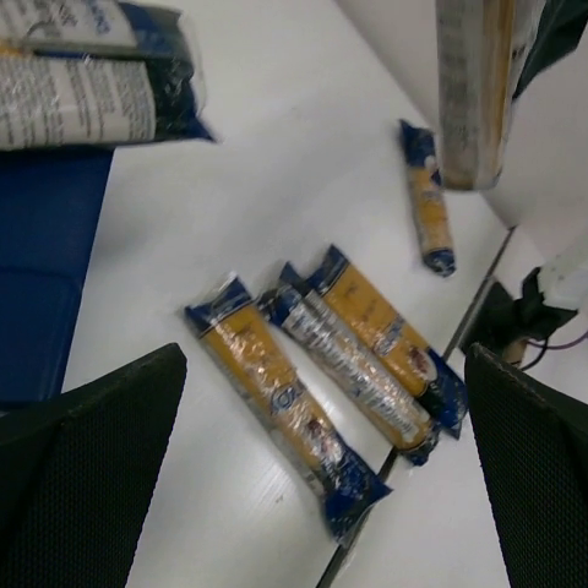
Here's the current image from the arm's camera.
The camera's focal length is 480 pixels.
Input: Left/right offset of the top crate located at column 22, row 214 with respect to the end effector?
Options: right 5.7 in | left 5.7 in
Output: left 5.7 in
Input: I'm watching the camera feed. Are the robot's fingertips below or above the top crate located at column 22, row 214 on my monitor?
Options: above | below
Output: below
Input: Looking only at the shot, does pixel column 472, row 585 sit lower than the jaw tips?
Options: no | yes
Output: yes
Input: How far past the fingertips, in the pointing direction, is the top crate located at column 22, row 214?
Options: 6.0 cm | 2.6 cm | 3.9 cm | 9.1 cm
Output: 9.1 cm
